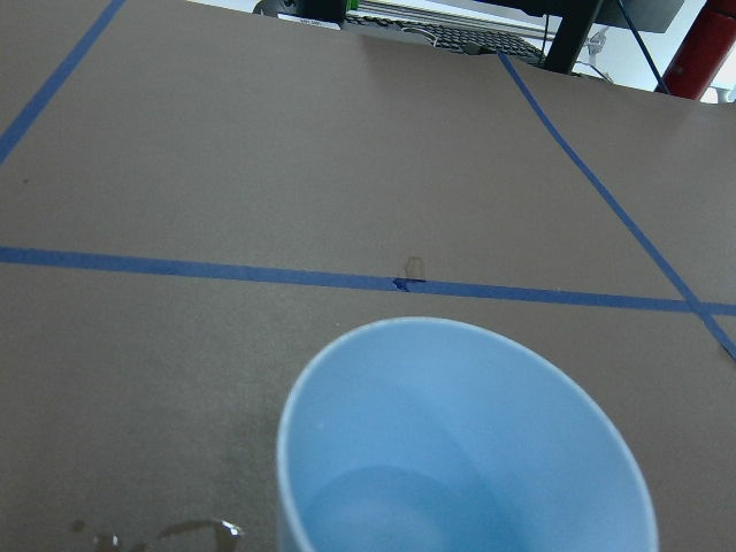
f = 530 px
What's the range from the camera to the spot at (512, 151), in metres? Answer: 0.433 m from the camera.
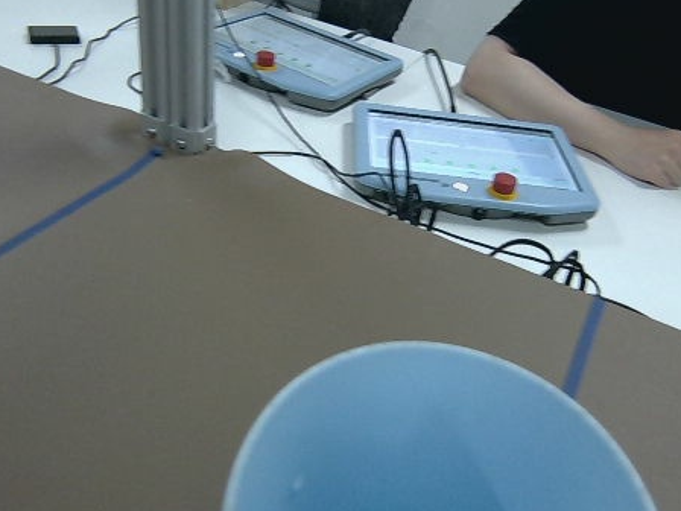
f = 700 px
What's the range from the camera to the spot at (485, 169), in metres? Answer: 0.854 m from the camera.
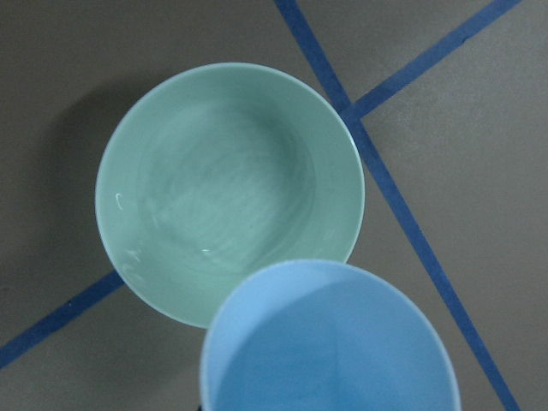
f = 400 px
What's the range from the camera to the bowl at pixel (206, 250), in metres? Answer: 0.217 m from the camera.
